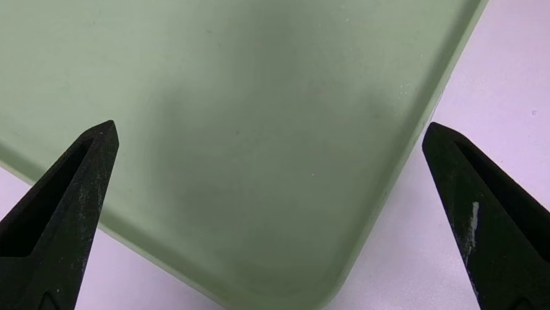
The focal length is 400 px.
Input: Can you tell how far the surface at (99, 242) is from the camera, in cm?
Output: About 19.6 cm from the camera.
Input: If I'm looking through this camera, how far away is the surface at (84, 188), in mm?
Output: 88 mm or so.
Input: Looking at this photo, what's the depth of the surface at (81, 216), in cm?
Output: The depth is 8.6 cm.
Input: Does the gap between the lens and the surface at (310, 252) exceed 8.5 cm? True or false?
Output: true
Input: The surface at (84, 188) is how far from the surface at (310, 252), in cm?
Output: 12.0 cm or so.
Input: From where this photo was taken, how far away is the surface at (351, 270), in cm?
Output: That's 18.5 cm.
